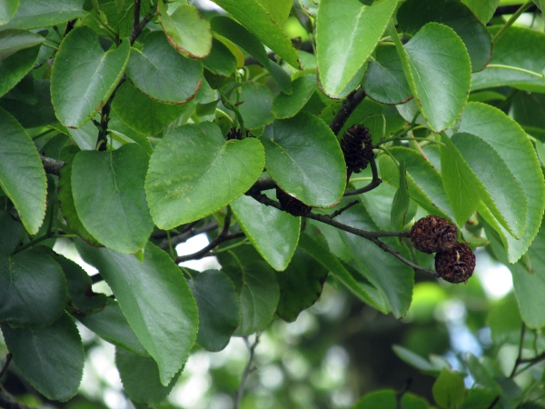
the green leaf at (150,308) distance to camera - 48.0 cm
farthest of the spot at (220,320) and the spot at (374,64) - The spot at (220,320)
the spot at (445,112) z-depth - 43.7 cm
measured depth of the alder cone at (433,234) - 48.6 cm
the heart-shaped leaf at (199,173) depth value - 44.4 cm
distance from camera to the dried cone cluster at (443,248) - 48.3 cm
